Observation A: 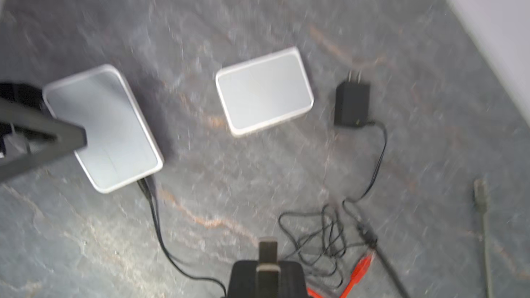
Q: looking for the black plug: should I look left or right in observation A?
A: right
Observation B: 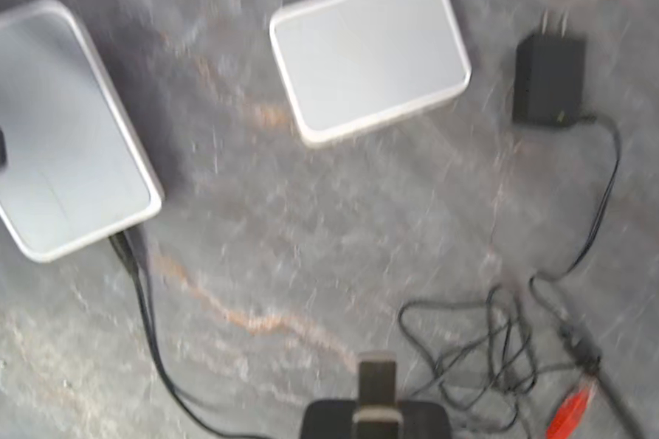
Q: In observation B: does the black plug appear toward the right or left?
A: right
